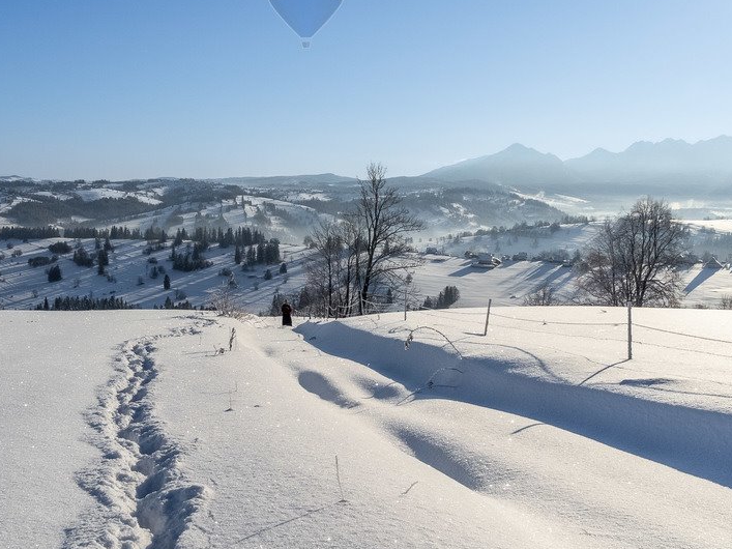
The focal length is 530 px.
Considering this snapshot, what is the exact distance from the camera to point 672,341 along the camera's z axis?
8136mm

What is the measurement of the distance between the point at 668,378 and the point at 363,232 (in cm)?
2604

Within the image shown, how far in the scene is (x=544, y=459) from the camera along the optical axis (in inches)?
177

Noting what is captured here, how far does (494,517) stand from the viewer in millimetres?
3406

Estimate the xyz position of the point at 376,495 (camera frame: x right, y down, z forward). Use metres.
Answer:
(0.06, 1.49, 3.53)

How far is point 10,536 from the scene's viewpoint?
2817 mm

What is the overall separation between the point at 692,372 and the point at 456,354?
8.68ft

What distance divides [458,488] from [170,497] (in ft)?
6.80

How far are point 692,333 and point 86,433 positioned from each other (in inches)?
345

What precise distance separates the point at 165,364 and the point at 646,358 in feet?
21.2

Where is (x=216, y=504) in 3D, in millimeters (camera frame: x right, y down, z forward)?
(-989, 1529, 3363)

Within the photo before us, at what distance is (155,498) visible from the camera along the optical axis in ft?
11.5

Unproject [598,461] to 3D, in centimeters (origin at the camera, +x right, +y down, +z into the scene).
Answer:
(187, 153, 449)

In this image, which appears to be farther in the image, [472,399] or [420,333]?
[420,333]

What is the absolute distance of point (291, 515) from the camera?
10.6ft

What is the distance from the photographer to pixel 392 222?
1070 inches

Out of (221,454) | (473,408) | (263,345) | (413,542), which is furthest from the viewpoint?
(263,345)

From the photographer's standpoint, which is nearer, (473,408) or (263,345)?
(473,408)

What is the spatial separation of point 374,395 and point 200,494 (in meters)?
3.56

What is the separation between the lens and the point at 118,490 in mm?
3614

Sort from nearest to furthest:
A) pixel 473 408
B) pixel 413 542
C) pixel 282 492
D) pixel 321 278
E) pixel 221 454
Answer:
pixel 413 542 → pixel 282 492 → pixel 221 454 → pixel 473 408 → pixel 321 278

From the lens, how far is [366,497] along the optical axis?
3488 millimetres

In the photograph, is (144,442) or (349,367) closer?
(144,442)
